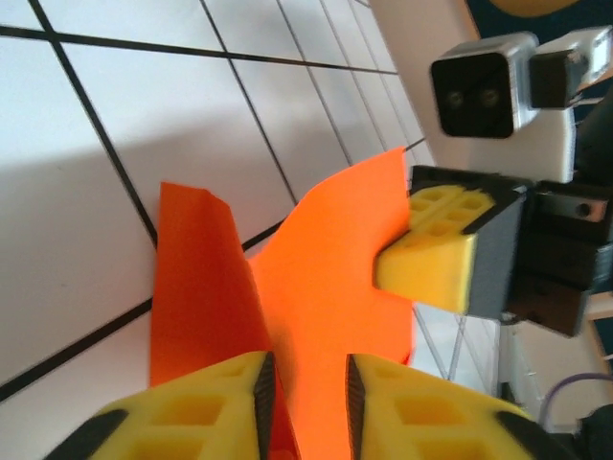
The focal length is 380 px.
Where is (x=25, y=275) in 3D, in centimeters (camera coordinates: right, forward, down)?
(-7.8, 10.5, 1.2)

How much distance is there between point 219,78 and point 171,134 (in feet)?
0.190

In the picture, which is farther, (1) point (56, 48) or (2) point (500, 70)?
(2) point (500, 70)

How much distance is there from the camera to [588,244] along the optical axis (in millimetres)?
166

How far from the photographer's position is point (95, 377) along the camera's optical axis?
0.367 feet

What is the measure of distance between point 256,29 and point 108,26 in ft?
0.396

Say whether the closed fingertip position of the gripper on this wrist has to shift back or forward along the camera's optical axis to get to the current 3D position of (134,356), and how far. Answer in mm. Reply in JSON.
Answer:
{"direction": "forward", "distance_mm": 29}

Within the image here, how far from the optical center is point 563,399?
66.7 cm

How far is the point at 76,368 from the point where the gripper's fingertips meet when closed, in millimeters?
69

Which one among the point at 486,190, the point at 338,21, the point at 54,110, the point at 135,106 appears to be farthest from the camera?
the point at 338,21

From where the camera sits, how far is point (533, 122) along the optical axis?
175mm

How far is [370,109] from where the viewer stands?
0.394 m

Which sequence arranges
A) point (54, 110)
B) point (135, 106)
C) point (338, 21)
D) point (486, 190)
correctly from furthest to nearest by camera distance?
point (338, 21) > point (486, 190) > point (135, 106) > point (54, 110)

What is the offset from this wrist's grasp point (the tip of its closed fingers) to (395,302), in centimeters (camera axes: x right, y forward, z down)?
(3.9, 7.5, -0.3)

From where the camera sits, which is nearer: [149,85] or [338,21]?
[149,85]

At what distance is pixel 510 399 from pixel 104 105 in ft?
1.738

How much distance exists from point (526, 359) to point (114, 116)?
29.67 inches

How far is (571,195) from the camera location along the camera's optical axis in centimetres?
17.1

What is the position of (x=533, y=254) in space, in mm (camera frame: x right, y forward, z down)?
(110, 180, 11)

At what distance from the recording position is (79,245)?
12.0 cm

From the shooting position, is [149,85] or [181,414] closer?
[181,414]

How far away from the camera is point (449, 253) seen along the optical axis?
14.6 centimetres

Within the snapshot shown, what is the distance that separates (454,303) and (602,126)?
0.153 m

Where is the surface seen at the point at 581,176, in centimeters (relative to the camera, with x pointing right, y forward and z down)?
(16.1, 21.8, -3.2)

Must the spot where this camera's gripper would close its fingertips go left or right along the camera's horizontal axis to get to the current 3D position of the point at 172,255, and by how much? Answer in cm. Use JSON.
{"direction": "left", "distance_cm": 5.0}

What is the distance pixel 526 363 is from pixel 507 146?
0.624 m

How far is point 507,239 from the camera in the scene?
16.1 cm
